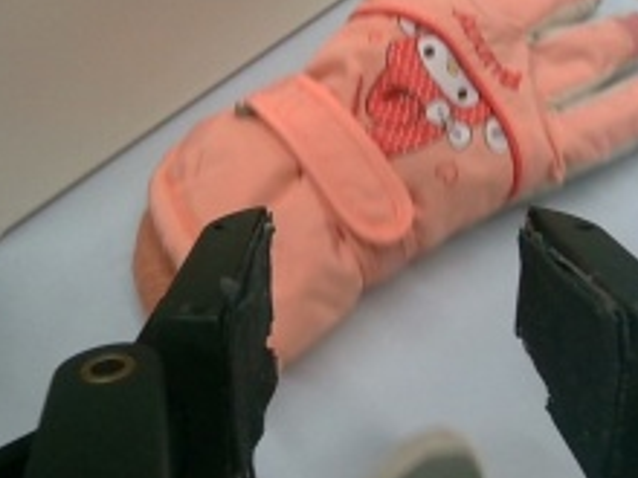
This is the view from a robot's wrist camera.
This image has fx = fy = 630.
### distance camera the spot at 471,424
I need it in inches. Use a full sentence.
Relative to the camera, the spot at 471,424 sits at a depth of 7.4 inches.

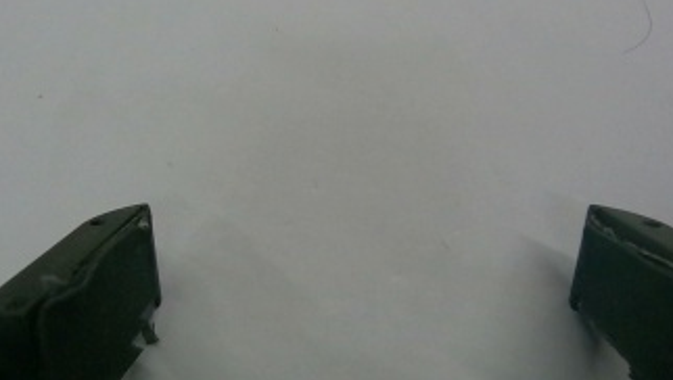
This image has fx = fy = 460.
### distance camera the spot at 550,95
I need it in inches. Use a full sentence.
Relative to the camera, the spot at 550,95 sits at a depth of 5.0 inches.

